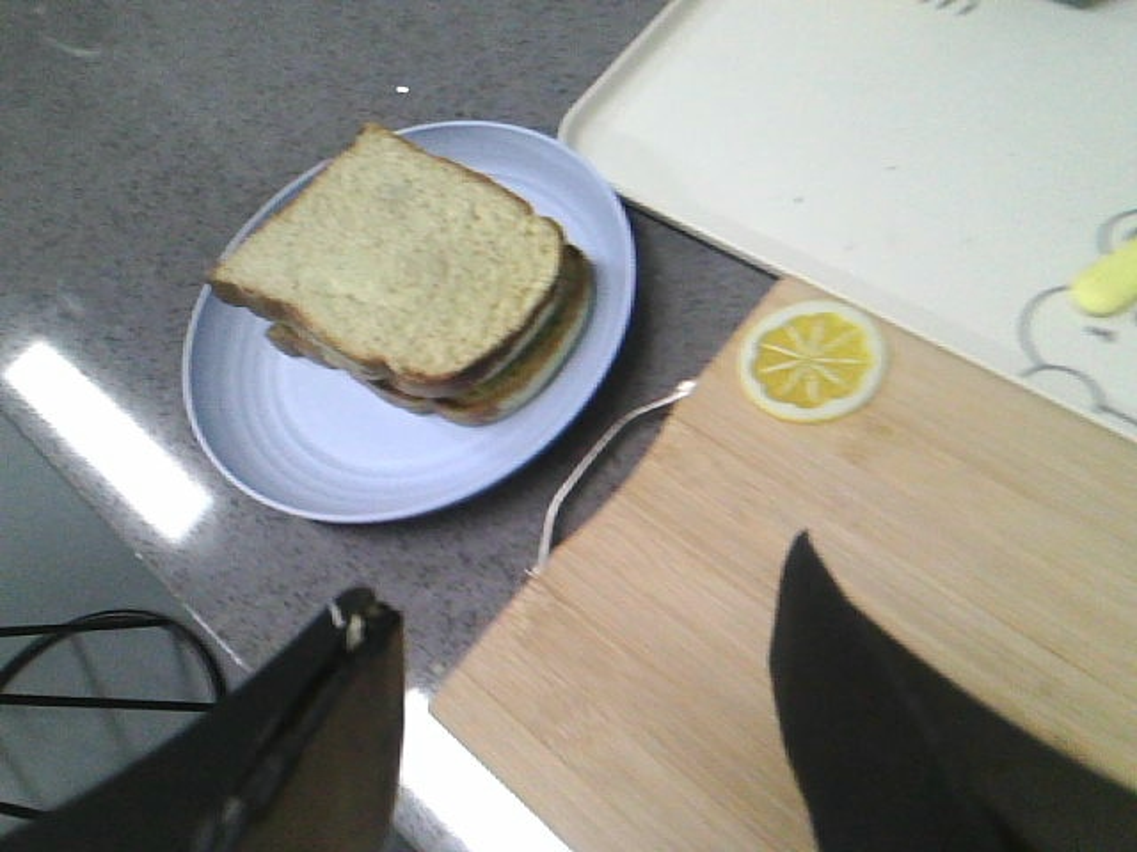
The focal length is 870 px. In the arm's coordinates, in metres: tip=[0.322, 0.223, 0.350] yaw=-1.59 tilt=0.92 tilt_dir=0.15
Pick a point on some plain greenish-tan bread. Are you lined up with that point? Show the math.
Plain greenish-tan bread: pixel (409, 267)
Where the gripper would land, going straight down: (726, 823)
Gap right in the image ≈ -0.109 m
Gap up in the image ≈ 0.220 m
Image right, in the arm's axes = (cos(yaw), sin(yaw)) = (cos(-1.59), sin(-1.59)) = (-0.019, -1.000)
Image up, in the arm's axes = (-sin(yaw), cos(yaw)) = (1.000, -0.019)
Move = gap right × image right + gap up × image up = -0.109 × (-0.019, -1.000) + 0.220 × (1.000, -0.019) = (0.222, 0.105) m
Goal = tip + move = (0.322, 0.223) + (0.222, 0.105) = (0.544, 0.328) m
Length of the move = √(0.222² + 0.105²) = 0.246 m
Lined up (within 0.02 m)? 0.246 ≥ 0.02, so no
